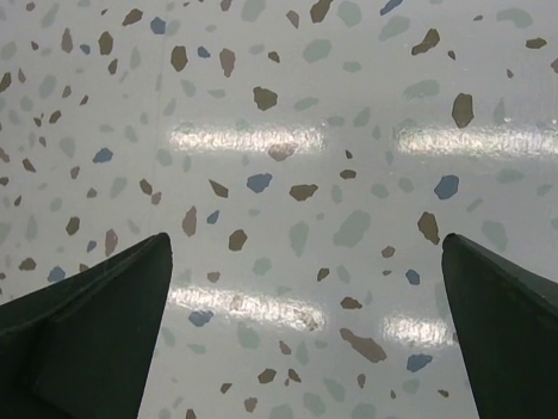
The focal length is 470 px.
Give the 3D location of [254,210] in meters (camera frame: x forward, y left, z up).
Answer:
(0.316, 0.016, -0.001)

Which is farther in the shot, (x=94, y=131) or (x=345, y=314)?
(x=94, y=131)

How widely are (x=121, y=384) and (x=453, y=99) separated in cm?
23.2

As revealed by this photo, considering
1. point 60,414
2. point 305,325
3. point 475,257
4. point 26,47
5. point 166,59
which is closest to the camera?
point 60,414

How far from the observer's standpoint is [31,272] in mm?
394

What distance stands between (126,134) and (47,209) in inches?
3.80

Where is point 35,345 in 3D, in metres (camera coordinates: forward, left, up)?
(0.080, 0.040, -0.022)

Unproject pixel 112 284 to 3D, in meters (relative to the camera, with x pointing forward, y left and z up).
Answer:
(0.108, 0.037, -0.017)

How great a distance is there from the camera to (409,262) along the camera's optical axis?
275 millimetres

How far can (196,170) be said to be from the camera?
33.4 centimetres

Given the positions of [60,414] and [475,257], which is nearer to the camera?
[60,414]

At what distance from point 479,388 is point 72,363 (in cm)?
9.4

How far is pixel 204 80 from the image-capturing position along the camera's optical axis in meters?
0.33

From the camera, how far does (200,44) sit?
334mm

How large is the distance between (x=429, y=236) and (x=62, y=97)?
306mm

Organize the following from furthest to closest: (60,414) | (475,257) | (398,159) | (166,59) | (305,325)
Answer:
(166,59) → (305,325) → (398,159) → (475,257) → (60,414)

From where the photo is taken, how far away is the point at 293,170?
305mm

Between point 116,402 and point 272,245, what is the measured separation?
0.20 m

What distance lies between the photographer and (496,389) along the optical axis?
0.345 ft

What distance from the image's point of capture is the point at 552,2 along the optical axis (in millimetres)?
245

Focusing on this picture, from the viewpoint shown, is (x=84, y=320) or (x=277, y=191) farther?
(x=277, y=191)

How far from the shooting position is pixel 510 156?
0.25m

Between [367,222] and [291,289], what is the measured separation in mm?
66
